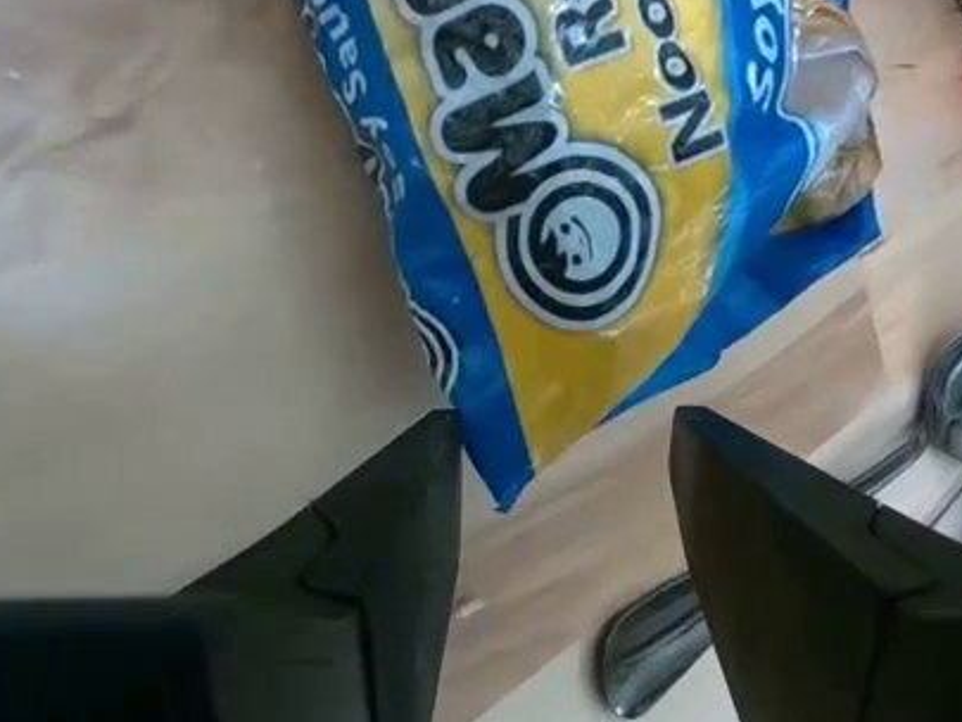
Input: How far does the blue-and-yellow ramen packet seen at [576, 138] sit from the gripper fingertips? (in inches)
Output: 1.7in.
